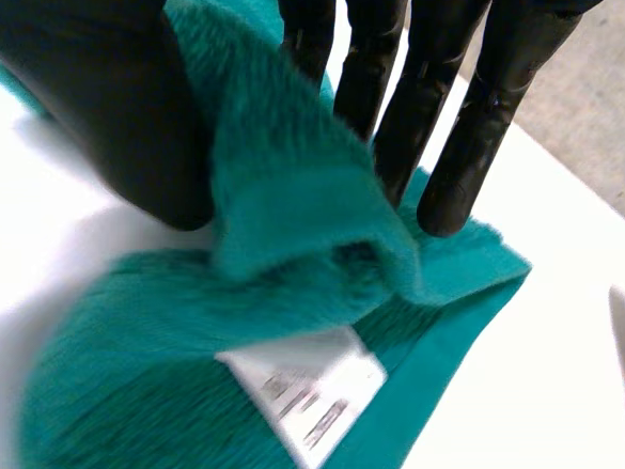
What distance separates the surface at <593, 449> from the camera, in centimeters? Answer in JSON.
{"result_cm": 18.2}
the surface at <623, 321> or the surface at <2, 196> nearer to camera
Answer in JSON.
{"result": "surface at <2, 196>"}
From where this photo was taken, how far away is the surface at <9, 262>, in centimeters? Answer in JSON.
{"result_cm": 11.1}
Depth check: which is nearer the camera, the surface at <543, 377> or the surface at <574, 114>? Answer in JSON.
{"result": "surface at <543, 377>"}
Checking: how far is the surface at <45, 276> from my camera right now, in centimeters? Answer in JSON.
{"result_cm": 11.4}
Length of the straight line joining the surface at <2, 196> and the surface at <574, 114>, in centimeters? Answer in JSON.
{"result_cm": 59.0}
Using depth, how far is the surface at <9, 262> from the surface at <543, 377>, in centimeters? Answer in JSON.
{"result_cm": 21.8}
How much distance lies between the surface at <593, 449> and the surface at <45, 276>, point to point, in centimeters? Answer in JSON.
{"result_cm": 22.2}
